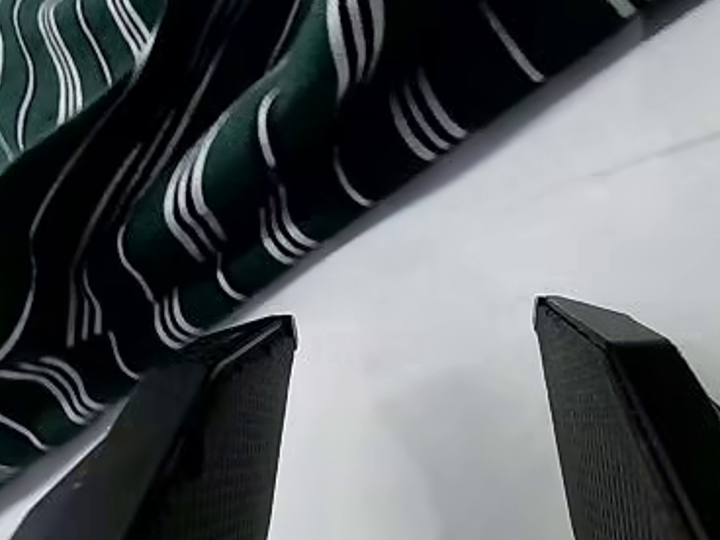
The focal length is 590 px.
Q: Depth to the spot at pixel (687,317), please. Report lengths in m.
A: 0.102m.
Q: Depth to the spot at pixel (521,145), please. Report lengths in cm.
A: 12.8cm from the camera.
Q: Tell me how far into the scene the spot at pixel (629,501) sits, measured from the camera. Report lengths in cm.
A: It's 6.2cm away.
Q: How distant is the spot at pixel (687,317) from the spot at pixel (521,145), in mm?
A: I'd say 49mm.
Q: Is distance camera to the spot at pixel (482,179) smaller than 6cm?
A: No
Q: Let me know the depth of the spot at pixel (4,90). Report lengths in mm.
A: It's about 249mm away.
